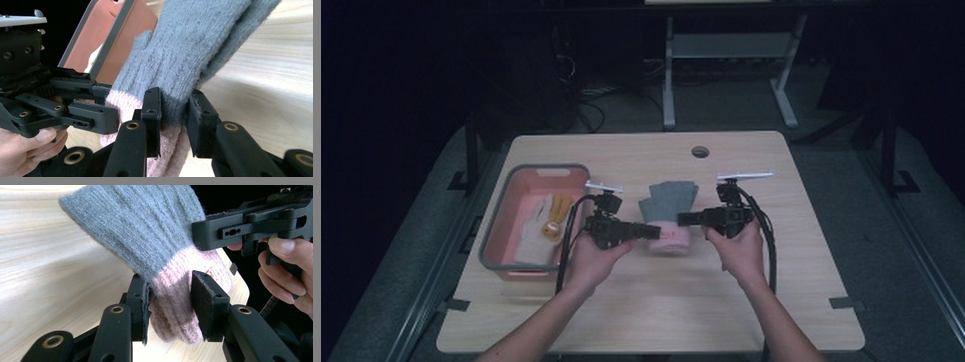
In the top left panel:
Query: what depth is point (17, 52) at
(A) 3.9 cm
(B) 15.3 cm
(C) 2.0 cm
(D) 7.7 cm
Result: B
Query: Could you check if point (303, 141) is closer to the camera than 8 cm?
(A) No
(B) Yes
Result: A
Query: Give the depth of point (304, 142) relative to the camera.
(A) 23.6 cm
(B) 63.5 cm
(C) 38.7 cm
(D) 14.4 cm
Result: D
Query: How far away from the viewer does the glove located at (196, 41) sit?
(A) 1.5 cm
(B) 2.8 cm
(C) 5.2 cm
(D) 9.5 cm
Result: D
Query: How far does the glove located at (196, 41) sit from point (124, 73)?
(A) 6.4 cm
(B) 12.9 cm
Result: A
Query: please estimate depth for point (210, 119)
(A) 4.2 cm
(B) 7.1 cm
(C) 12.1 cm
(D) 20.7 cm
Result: B
